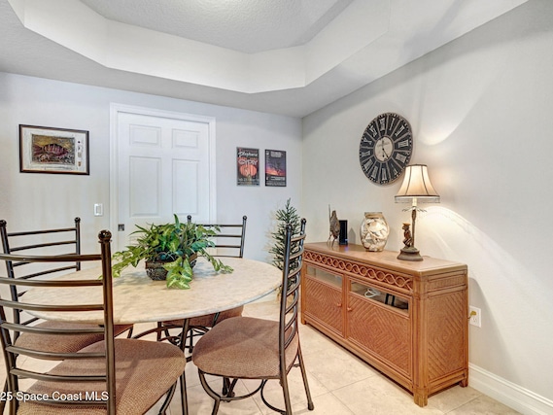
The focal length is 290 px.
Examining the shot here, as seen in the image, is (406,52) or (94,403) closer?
(94,403)

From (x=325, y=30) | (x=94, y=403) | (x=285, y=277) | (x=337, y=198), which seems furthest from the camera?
(x=337, y=198)

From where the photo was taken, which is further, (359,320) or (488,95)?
(359,320)

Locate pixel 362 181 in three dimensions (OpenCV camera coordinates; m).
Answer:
(0.85, -0.26, 2.80)

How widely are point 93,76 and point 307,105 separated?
83.8 inches

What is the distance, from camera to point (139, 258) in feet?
4.71

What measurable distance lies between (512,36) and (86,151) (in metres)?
3.47

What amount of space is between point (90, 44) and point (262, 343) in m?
2.59

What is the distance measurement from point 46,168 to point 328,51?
9.00ft

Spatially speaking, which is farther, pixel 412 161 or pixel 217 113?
pixel 217 113

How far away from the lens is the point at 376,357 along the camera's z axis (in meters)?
1.96

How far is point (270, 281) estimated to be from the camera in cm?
146

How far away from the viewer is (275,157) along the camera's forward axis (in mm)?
3734

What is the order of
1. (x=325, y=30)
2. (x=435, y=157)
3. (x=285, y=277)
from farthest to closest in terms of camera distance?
1. (x=325, y=30)
2. (x=435, y=157)
3. (x=285, y=277)

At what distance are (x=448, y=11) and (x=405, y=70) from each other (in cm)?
61

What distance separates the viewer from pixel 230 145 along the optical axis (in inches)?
137

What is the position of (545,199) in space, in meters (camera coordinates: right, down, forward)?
(1.46, -0.04, 1.51)

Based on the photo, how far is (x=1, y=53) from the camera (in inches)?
89.8

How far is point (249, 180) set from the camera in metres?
3.58

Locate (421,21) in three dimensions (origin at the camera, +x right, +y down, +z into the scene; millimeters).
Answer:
(942, -1204, 1837)

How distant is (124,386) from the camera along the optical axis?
1.05 metres

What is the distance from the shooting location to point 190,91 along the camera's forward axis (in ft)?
9.85

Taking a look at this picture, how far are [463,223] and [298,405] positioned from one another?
5.13ft
